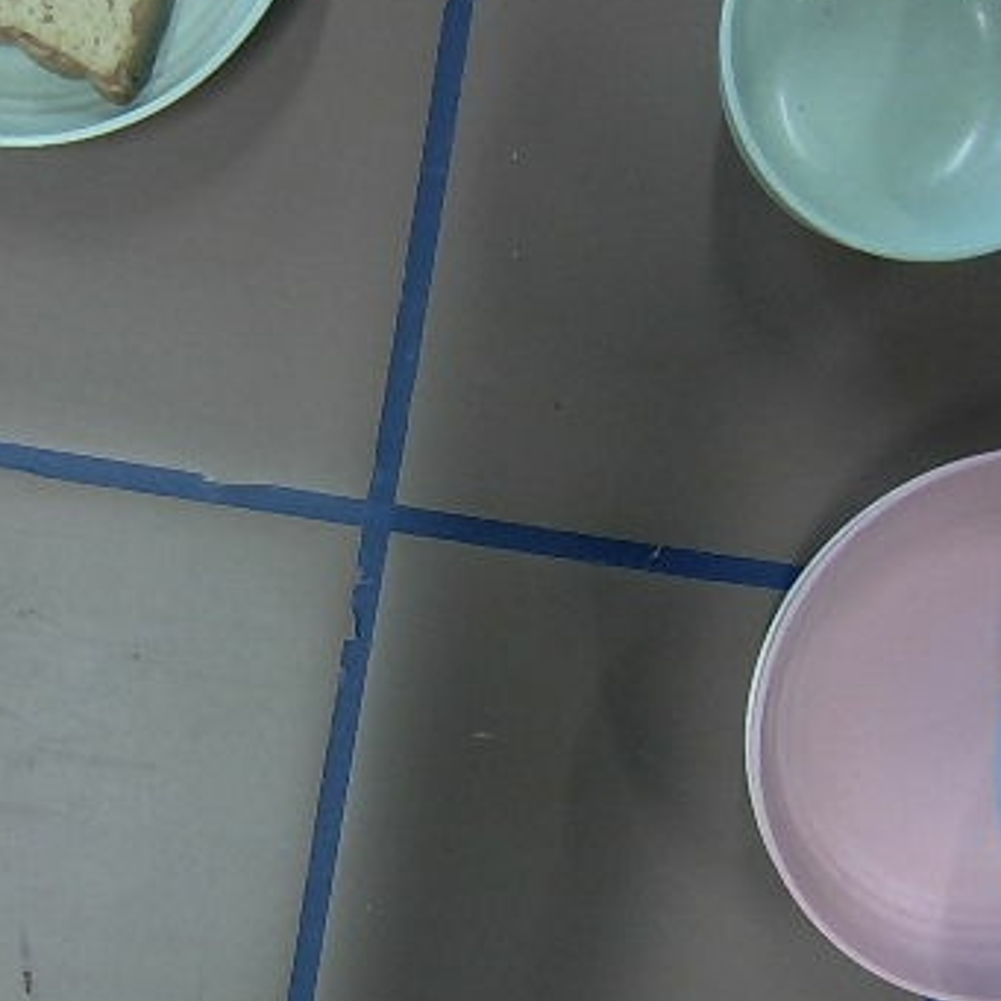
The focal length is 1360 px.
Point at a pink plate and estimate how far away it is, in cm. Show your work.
Pixel: (890, 644)
Opposite edges: (887, 980), (989, 452)
Size in pixels = √((989 - 887)² + (980 - 452)²) = 538 px
True size ≈ 19.1 cm
Depth = focal length × true size / size in pixels = 1360 × 19.1 / 538 = 48.3 cm
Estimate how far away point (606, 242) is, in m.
0.48
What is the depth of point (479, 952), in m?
0.52
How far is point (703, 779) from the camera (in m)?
0.51
